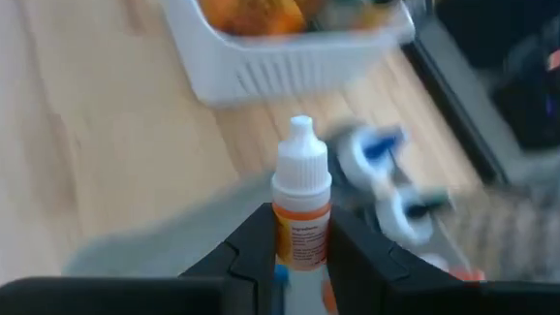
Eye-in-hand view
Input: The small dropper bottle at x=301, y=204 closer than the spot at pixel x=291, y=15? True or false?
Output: true
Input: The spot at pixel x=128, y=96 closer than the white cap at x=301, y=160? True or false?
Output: false
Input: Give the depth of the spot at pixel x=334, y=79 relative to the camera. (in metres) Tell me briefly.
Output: Relative to the camera, the spot at pixel x=334, y=79 sits at a depth of 0.301 metres.
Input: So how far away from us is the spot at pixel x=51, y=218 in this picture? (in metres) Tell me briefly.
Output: Along the camera's viewing axis, the spot at pixel x=51, y=218 is 0.191 metres out.
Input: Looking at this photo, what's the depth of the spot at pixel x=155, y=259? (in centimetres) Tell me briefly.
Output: Measured from the camera, the spot at pixel x=155, y=259 is 20.2 centimetres away.
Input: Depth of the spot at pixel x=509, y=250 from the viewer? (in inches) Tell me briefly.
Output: From where the picture was taken, the spot at pixel x=509, y=250 is about 7.8 inches away.
